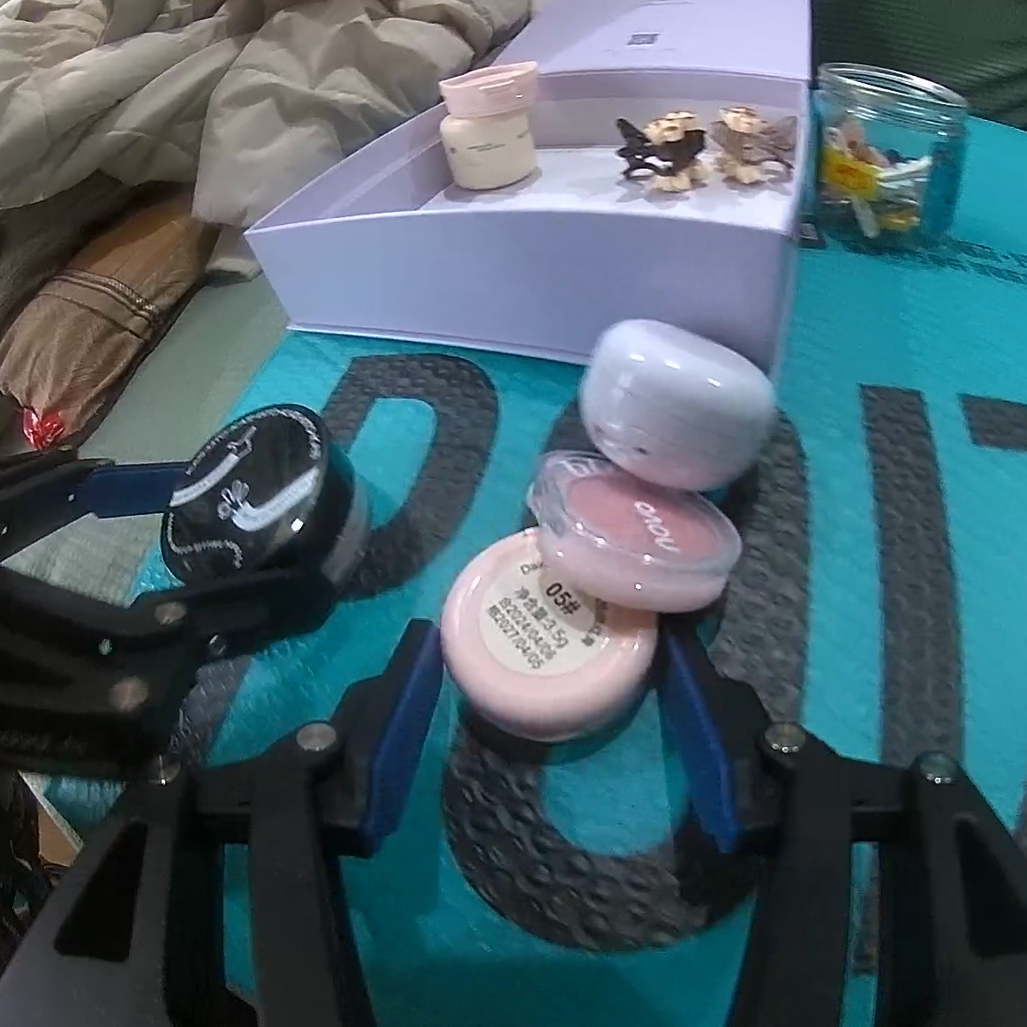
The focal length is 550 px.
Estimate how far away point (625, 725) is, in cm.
11.7
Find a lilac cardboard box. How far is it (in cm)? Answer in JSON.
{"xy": [364, 268], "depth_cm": 18.7}
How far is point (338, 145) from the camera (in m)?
0.306
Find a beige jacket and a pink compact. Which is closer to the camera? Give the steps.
Beige jacket: pixel (251, 87), depth ≈ 25.9 cm
Pink compact: pixel (629, 542), depth ≈ 11.3 cm
Comparison: 11.3 < 25.9
Closer to the camera: pink compact
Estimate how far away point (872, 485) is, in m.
0.139
